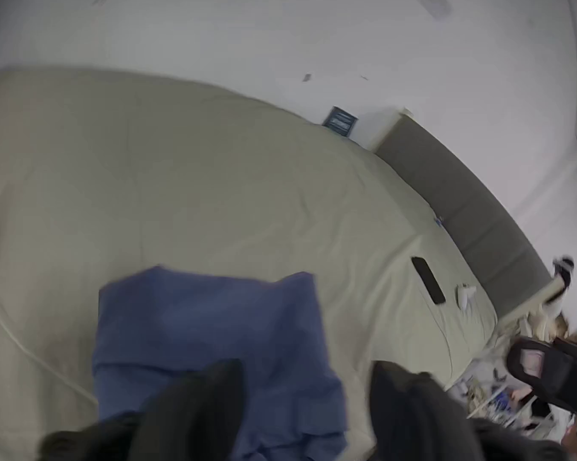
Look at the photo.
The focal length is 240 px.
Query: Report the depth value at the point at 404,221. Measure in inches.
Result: That's 29.3 in.
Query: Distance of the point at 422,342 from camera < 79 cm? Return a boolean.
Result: True
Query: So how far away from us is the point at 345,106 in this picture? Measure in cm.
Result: The camera is 116.6 cm from the point at 345,106.
